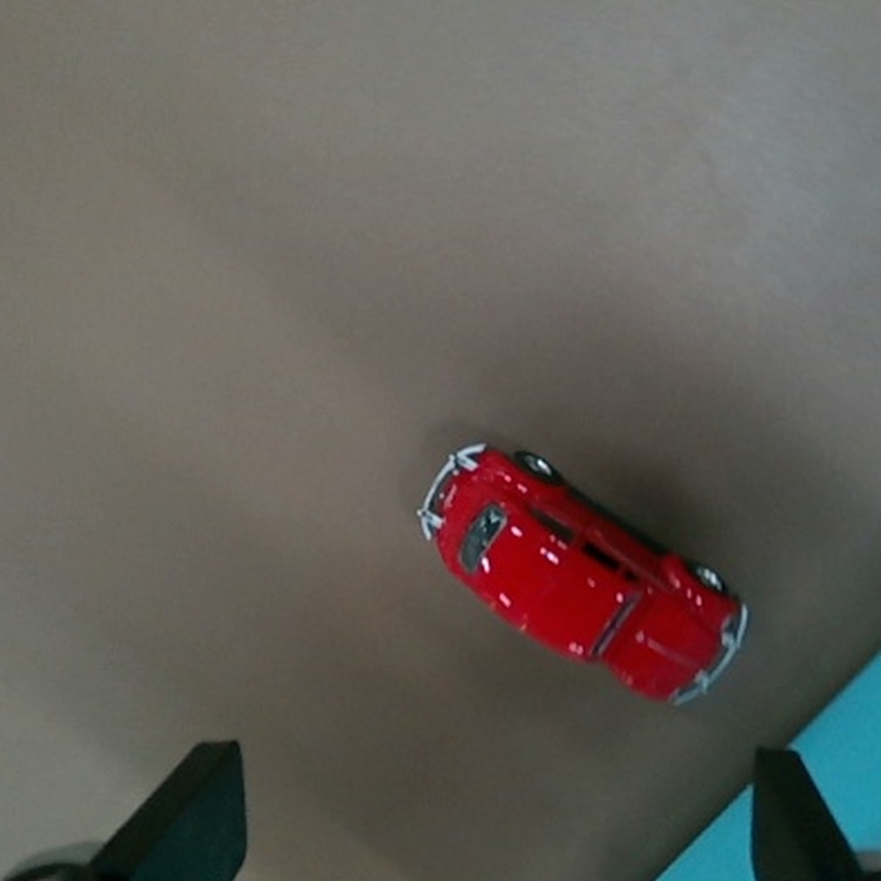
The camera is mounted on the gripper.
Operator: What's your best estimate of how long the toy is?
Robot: ~11.1 cm
